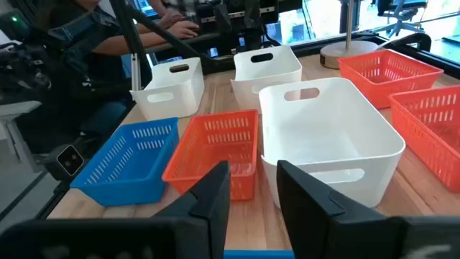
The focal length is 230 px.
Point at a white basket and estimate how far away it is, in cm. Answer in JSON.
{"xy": [269, 68], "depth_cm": 59.5}
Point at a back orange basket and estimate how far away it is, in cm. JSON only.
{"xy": [425, 108], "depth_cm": 34.3}
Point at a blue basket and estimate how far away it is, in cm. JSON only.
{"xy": [117, 172], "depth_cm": 38.0}
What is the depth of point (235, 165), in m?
0.36
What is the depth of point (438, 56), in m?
0.53
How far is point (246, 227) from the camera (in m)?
0.27
